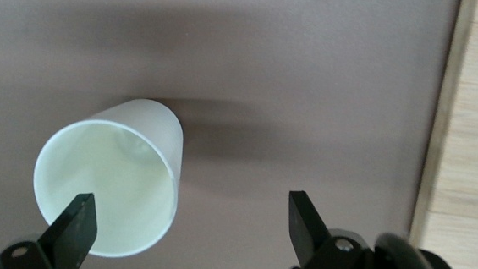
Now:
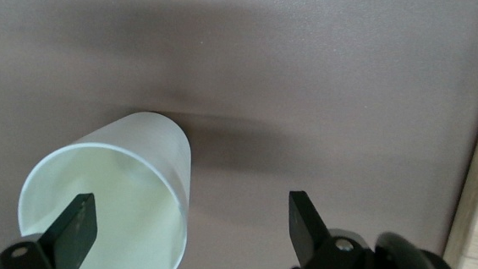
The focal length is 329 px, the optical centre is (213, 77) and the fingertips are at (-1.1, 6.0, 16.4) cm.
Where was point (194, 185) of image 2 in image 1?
[185, 161]
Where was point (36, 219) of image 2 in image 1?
[50, 193]
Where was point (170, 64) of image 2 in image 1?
[161, 56]
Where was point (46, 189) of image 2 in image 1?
[57, 165]
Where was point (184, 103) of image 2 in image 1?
[176, 90]
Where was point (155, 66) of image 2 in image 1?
[147, 58]
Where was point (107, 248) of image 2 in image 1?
[111, 217]
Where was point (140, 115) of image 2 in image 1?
[136, 102]
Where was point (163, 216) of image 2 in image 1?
[158, 188]
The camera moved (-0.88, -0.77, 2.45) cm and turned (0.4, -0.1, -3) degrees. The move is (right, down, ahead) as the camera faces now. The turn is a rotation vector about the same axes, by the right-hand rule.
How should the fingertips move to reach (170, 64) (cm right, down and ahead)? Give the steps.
Same point in image 1: (161, 56)
Lens distortion: small
Without the rotation = (161, 56) rotated by (-0.4, 0.1, 3) degrees = (163, 56)
Parallax in y = 56 - 64 = -8 px, too small to triangulate
Estimated depth ~ 20.6 cm
Right of the camera = (x - centre x) * depth / focal length = (170 - 213) * 20.6 / 329 = -2.7 cm
Down from the camera = (y - centre y) * depth / focal length = (64 - 77) * 20.6 / 329 = -0.8 cm
Offset = (right, down, depth) - fingertips = (-2.7, -0.8, 20.6) - (-1.1, 6.0, 16.4) = (-1.6, -6.8, 4.2) cm
Would the fingertips close on that exact spot? no
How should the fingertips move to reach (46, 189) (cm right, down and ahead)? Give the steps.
Same point in image 1: (57, 165)
Lens distortion: small
Without the rotation = (57, 165) rotated by (-0.4, 0.1, 3) degrees = (53, 159)
Parallax in y = 159 - 189 = -30 px
Pixels from centre = 159 - 77 = 82 px
Depth = (focal length * move down - pixels from centre * move ahead) / parallax = (329 * (-0.77) - 82 * 2.45) / (-30) = (-253.33 - 200.9) / (-30) = -454.23 / (-30) = 15.1 cm
Right of the camera = (x - centre x) * depth / focal length = (46 - 213) * 15.1 / 329 = -7.7 cm
Down from the camera = (y - centre y) * depth / focal length = (189 - 77) * 15.1 / 329 = 5.1 cm
Offset = (right, down, depth) - fingertips = (-7.7, 5.1, 15.1) - (-1.1, 6.0, 16.4) = (-6.6, -0.9, -1.3) cm
Would the fingertips close on that exact spot? no
